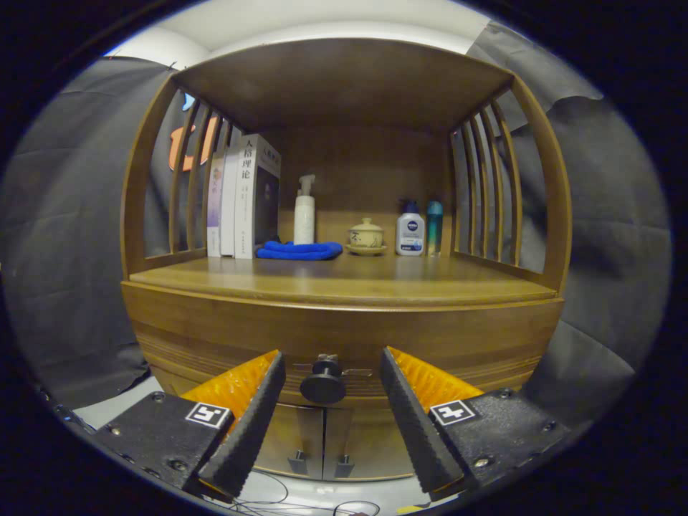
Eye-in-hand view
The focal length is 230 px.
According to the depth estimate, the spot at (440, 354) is 17.8cm from the camera.
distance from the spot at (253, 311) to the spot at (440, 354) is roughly 17.2cm
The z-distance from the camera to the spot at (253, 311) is 18.2cm.
